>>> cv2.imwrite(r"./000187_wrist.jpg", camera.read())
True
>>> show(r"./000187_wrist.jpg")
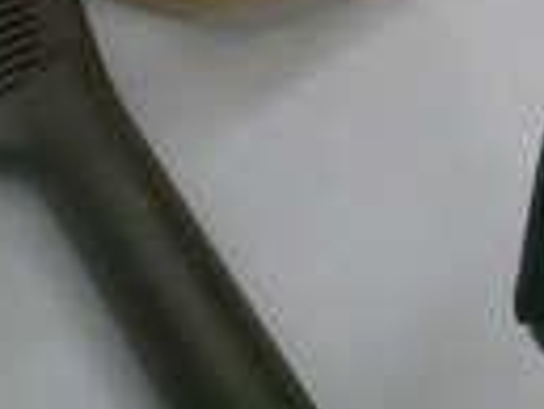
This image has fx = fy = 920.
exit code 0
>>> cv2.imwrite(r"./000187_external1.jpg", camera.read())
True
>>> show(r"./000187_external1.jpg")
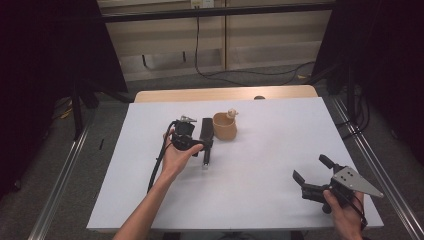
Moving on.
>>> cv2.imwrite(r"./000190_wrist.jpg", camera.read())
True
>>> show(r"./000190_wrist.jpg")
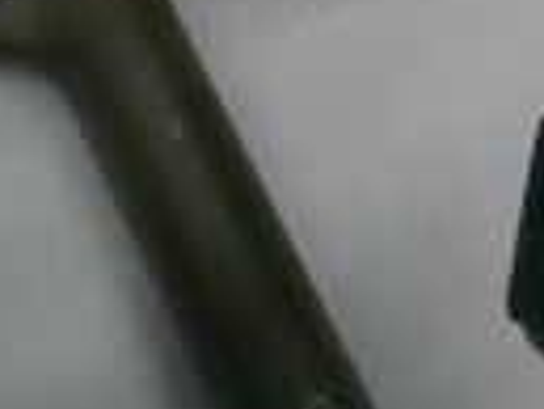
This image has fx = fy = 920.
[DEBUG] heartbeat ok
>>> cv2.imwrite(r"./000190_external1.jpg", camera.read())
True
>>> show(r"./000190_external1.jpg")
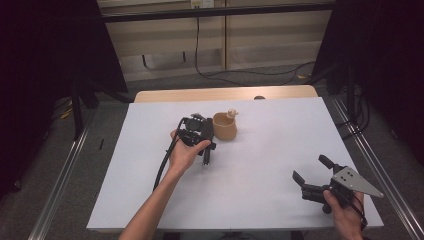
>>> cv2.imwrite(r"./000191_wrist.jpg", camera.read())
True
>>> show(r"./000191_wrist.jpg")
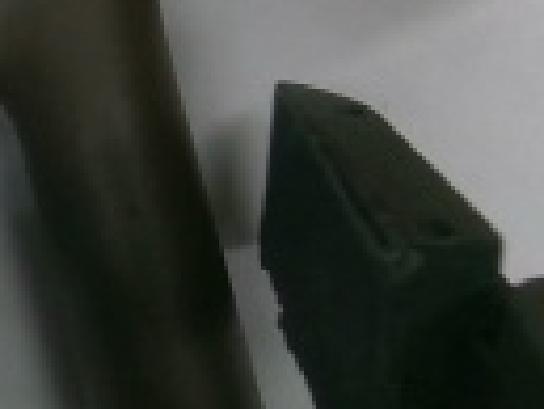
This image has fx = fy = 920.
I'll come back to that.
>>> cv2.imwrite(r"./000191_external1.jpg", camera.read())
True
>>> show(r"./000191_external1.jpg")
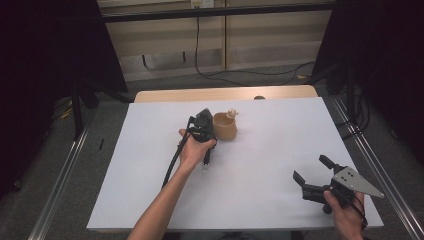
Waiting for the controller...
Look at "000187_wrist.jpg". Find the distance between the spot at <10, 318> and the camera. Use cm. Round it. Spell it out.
fourteen centimetres
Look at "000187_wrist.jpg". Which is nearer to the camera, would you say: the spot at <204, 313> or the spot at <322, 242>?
the spot at <204, 313>
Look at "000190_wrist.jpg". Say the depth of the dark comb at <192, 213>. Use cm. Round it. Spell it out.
twelve centimetres
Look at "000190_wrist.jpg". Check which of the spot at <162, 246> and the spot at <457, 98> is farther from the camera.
the spot at <457, 98>
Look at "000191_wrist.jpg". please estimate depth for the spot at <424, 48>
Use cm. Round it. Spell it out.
thirteen centimetres
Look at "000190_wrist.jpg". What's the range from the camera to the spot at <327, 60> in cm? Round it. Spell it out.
fourteen centimetres
